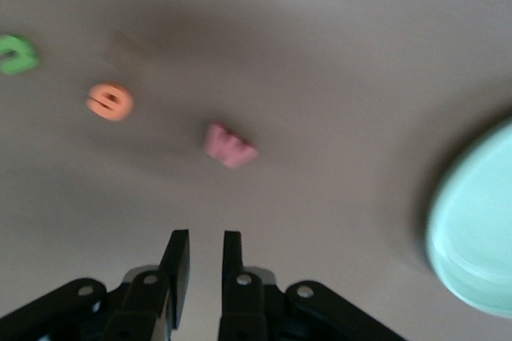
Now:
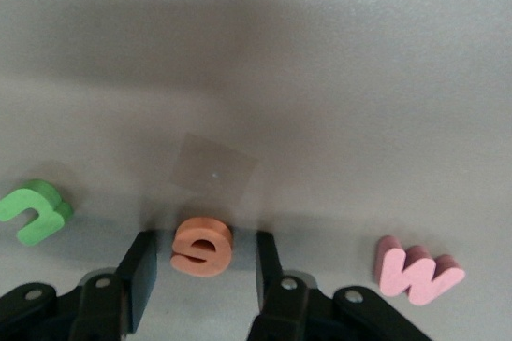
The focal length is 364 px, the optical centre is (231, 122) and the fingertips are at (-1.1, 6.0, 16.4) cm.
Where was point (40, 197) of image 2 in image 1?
[23, 46]
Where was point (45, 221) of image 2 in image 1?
[22, 61]
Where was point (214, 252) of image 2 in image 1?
[118, 104]
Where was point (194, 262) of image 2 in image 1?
[104, 108]
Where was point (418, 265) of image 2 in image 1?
[231, 141]
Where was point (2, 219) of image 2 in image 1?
out of view
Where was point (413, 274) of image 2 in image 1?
[227, 145]
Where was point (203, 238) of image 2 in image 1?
[112, 94]
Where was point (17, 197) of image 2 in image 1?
[6, 40]
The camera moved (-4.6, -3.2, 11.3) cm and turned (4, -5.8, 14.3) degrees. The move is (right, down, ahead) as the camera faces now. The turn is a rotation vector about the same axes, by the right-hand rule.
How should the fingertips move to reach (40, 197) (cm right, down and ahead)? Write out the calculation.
Match in image 1: (23, 46)
Lens distortion: small
With the camera's turn undone = (23, 46) rotated by (-4, 5.8, -14.3) degrees = (62, 121)
Parallax in y = 121 - 197 = -76 px
Pixels from centre = 121 - 122 = -1 px
Depth = (focal length × move down - pixels from centre × move ahead) / parallax = (364 × (-3.2) - (-1) × 11.3) / (-76) = (-1164.8 - (-11.3)) / (-76) = -1153.5 / (-76) = 15.2 cm
Right of the camera = (x - centre x) × depth / focal length = (40 - 231) × 15.2 / 364 = -8.0 cm
Down from the camera = (y - centre y) × depth / focal length = (197 - 122) × 15.2 / 364 = 3.1 cm
Offset = (right, down, depth) - fingertips = (-8.0, 3.1, 15.2) - (-1.1, 6.0, 16.4) = (-6.9, -2.9, -1.2) cm
Between the fingers? no
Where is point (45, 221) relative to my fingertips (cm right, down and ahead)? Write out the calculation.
Match in image 1: (22, 61)
Lens distortion: small
With the camera's turn undone = (22, 61) rotated by (-4, 5.8, -14.3) degrees = (64, 135)
Parallax in y = 135 - 221 = -86 px
Pixels from centre = 135 - 122 = 13 px
Depth = (focal length × move down - pixels from centre × move ahead) / parallax = (364 × (-3.2) - 13 × 11.3) / (-86) = (-1164.8 - 146.9) / (-86) = -1311.7 / (-86) = 15.3 cm
Right of the camera = (x - centre x) × depth / focal length = (45 - 231) × 15.3 / 364 = -7.8 cm
Down from the camera = (y - centre y) × depth / focal length = (221 - 122) × 15.3 / 364 = 4.2 cm
Offset = (right, down, depth) - fingertips = (-7.8, 4.2, 15.3) - (-1.1, 6.0, 16.4) = (-6.7, -1.8, -1.1) cm
Between the fingers? no
